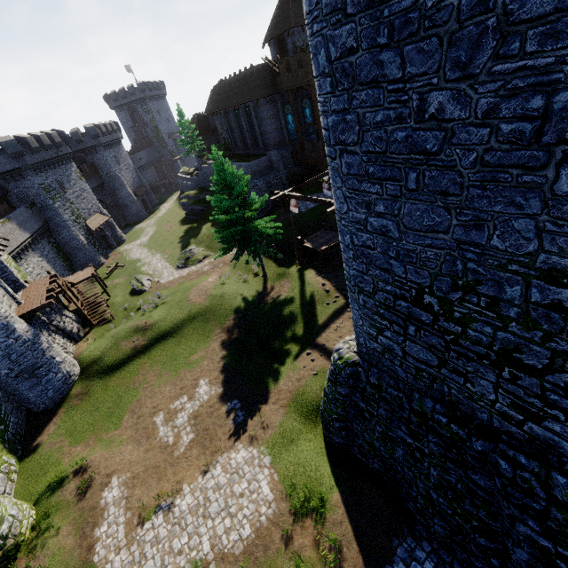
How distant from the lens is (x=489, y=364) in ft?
18.1

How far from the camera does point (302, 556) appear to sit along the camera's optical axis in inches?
382

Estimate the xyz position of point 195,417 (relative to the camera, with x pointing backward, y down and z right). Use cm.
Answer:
(-1606, 755, -499)

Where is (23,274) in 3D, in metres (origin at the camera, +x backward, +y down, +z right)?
(-24.14, -0.79, -22.14)

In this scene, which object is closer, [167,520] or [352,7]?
[352,7]

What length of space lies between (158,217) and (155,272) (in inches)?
993

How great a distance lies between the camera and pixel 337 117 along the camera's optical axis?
5.42 metres

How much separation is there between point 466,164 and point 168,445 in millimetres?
17343

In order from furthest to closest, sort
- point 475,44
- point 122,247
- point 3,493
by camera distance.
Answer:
point 122,247
point 3,493
point 475,44

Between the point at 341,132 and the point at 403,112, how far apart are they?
4.54 feet

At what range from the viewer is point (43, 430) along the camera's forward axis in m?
17.9

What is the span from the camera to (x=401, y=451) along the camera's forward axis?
9047 millimetres

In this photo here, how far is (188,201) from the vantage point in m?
48.2

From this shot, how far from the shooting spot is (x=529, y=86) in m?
3.16

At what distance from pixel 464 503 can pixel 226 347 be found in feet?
51.4

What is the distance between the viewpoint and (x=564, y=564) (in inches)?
219

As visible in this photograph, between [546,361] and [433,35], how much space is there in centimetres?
510

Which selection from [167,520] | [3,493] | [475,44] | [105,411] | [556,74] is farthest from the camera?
[105,411]

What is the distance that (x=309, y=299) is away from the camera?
823 inches

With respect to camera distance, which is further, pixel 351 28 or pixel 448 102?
pixel 351 28

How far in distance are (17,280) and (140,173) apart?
52384 millimetres

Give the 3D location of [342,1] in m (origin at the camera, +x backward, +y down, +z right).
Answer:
(-4.28, -4.26, 0.88)

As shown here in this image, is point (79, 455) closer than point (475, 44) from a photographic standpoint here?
No
